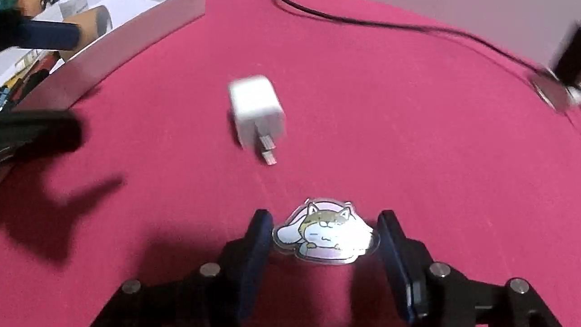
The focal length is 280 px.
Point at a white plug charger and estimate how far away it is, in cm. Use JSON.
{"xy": [257, 108], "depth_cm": 13.6}
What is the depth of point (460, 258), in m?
0.121
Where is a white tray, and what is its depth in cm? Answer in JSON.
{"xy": [147, 20], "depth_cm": 19.1}
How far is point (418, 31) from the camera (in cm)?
27.9
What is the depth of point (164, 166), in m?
0.139
